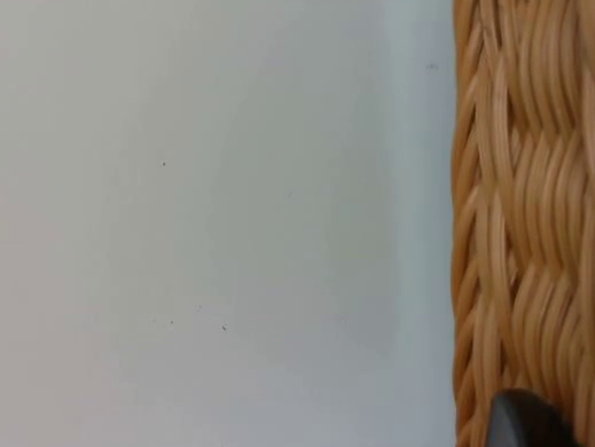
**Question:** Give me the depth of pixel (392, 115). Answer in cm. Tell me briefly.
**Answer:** Around 33.5 cm.

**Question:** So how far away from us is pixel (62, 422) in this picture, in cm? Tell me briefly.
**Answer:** 25.3 cm.

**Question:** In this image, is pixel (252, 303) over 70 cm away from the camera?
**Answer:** No

